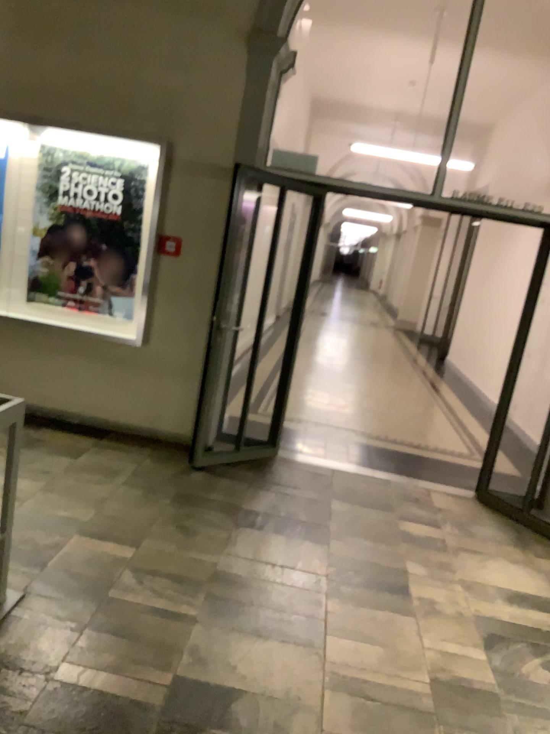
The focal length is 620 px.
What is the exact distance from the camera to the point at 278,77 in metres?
4.36

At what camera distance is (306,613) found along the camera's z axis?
2.89 metres

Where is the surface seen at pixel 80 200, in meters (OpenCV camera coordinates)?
(-1.43, -1.17, 4.55)

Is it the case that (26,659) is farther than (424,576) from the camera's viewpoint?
No

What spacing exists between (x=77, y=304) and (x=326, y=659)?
3182 millimetres

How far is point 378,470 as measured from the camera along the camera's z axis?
4.93 metres

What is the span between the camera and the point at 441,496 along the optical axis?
4.64m

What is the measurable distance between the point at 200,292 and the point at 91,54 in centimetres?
185

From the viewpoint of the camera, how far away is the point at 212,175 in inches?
175

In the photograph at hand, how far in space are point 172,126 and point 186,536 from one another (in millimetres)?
2836

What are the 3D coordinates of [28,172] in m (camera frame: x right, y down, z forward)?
(-1.81, -1.38, 4.54)

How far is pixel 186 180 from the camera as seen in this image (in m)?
4.45

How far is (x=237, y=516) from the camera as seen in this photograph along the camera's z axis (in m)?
3.79

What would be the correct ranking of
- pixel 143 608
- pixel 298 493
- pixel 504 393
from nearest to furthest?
1. pixel 143 608
2. pixel 298 493
3. pixel 504 393

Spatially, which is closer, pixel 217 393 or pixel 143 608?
pixel 143 608

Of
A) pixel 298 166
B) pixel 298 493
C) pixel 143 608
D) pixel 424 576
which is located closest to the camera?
pixel 143 608

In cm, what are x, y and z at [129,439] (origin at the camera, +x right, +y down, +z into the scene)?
(-112, 61, 474)

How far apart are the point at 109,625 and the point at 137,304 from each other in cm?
253

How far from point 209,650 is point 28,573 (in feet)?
2.98

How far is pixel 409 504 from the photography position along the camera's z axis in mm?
4391

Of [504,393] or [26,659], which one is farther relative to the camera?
[504,393]

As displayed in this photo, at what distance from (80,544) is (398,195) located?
10.4ft

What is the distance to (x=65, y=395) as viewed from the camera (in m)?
4.85
